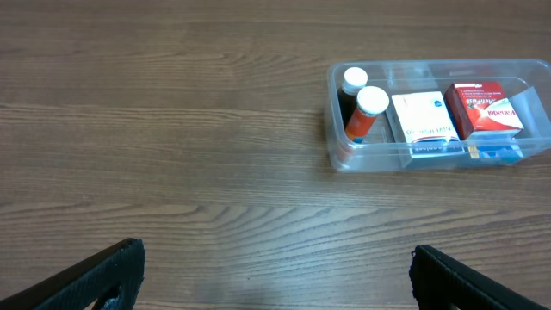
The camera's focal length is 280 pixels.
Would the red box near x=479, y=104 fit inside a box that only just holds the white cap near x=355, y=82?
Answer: no
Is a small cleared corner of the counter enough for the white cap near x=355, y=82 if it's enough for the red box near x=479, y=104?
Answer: yes
